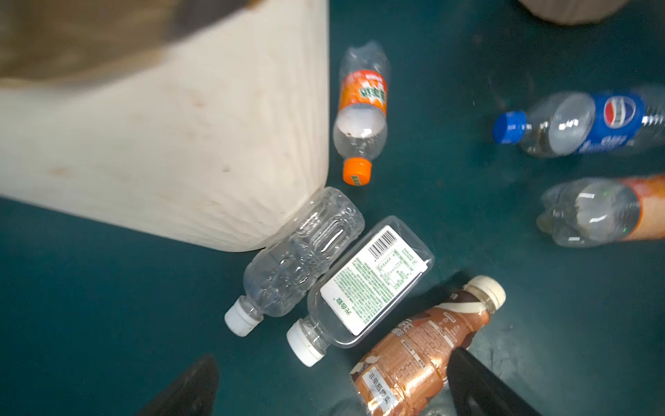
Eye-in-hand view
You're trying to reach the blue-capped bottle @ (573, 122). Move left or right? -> Confirmed: right.
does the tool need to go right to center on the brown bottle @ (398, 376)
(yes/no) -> Yes.
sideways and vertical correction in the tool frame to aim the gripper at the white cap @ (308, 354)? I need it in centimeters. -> The alignment correction needed for the white cap @ (308, 354) in gripper coordinates is 1.5 cm to the left and 10.1 cm down.
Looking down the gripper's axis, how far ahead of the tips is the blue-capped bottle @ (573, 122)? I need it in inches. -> Roughly 7.5 in ahead of the tips.
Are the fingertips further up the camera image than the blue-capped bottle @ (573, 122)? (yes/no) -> No.
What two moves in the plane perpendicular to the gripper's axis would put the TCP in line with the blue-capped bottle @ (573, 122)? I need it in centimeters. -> Shift 25.2 cm to the right and 7.2 cm up.
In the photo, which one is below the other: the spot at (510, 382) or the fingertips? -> In the photo, the spot at (510, 382) is below the fingertips.
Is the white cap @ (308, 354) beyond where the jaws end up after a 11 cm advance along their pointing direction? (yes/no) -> No.
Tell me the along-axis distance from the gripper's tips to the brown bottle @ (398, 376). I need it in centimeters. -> The brown bottle @ (398, 376) is 5.6 cm ahead.
